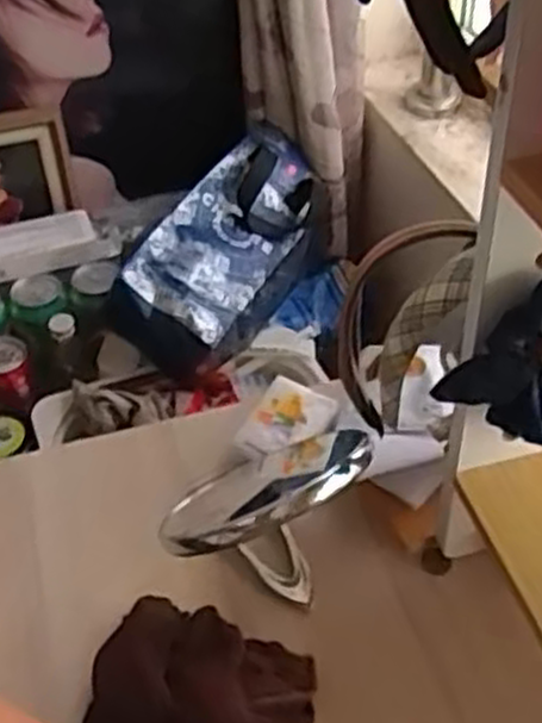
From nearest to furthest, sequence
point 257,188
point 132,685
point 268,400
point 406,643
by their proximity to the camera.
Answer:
point 132,685 → point 406,643 → point 268,400 → point 257,188

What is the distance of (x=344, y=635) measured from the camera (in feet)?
2.06

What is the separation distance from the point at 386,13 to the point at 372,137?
6.94 inches

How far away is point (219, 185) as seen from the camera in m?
0.98

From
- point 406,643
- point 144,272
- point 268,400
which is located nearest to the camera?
point 406,643

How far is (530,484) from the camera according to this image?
1.931 feet

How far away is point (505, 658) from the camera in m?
0.61

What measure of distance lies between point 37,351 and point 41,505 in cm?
34.8

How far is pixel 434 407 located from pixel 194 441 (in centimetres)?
18.2

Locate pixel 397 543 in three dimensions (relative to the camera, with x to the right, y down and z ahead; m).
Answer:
(0.088, 0.126, 0.663)

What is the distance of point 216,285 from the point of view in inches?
36.44

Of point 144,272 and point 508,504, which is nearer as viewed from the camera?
point 508,504

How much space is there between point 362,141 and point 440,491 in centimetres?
57.3

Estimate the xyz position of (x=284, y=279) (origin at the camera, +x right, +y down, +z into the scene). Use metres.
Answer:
(0.014, -0.092, 0.997)

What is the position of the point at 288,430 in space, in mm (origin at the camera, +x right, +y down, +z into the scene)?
(13, 50, 692)

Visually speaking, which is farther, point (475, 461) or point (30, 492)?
point (30, 492)

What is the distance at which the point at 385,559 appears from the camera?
0.66 m

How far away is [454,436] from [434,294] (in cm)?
13.9

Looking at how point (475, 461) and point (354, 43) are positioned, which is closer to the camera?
point (475, 461)

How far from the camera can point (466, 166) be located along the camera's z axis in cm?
102.1

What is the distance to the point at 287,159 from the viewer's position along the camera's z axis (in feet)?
3.44

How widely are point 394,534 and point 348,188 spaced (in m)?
0.58

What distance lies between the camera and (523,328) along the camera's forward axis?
47.6 centimetres
